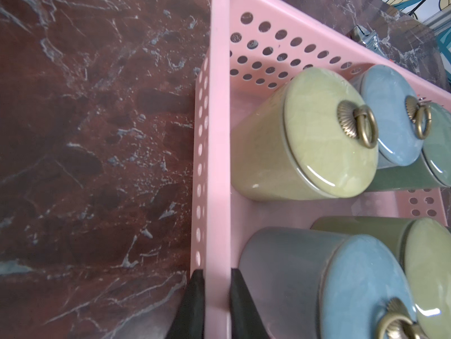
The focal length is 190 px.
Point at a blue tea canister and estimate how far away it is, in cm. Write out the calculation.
Location: (388, 93)
Edges: (379, 65), (411, 163)
Apparent size = sqrt((411 - 379)^2 + (163 - 65)^2) = 103 px
Actual size ≈ 7.7 cm
Depth = focal length * actual size / apparent size = 190 * 7.7 / 103 = 14.2 cm
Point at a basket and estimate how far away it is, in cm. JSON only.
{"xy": [267, 40], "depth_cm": 14.5}
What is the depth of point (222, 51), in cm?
9.9
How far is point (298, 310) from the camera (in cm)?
10.3
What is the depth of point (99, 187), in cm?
13.8
